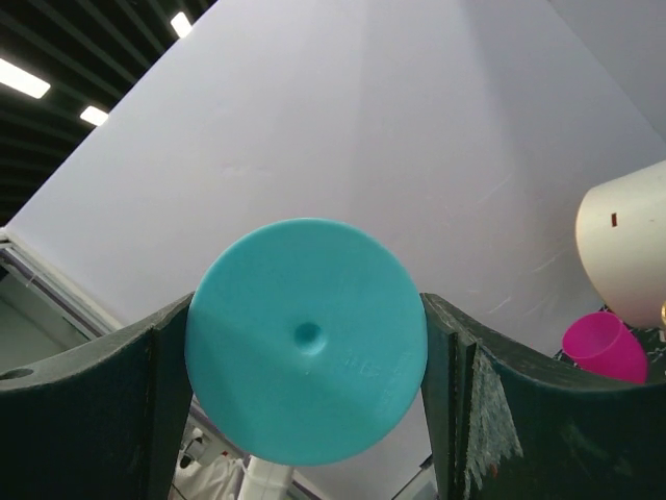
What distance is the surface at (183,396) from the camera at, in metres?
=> 0.119
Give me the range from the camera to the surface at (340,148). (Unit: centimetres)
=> 76.8
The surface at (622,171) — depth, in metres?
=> 0.819
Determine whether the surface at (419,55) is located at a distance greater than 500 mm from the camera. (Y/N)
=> Y.
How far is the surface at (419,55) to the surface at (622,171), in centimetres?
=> 47.4
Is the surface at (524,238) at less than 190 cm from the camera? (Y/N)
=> Y.
